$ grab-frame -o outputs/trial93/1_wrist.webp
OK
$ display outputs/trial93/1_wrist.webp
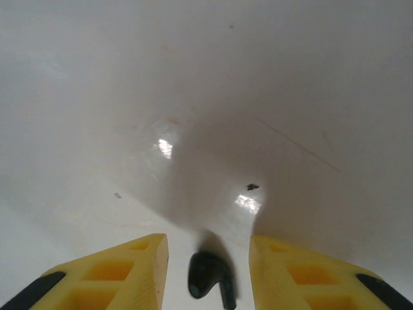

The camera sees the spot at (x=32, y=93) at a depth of 4 inches.
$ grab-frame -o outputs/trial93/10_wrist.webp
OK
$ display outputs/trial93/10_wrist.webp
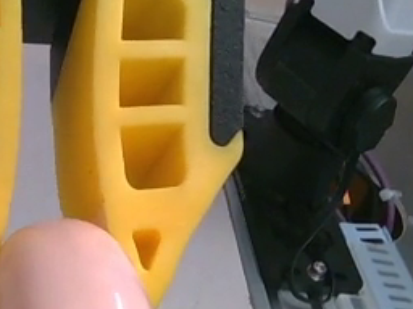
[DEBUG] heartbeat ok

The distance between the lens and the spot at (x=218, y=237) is 18 inches.
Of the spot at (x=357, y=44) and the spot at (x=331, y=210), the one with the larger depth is the spot at (x=331, y=210).
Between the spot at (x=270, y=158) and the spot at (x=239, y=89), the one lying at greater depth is the spot at (x=270, y=158).
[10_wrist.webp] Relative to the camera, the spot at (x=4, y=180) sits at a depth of 4 inches.
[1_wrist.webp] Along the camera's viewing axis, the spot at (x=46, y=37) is 3 inches out.
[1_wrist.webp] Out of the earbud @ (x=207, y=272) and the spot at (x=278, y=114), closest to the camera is the spot at (x=278, y=114).
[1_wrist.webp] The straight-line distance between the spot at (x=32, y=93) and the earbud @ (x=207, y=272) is 4 inches.
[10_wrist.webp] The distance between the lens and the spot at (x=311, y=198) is 19 inches.
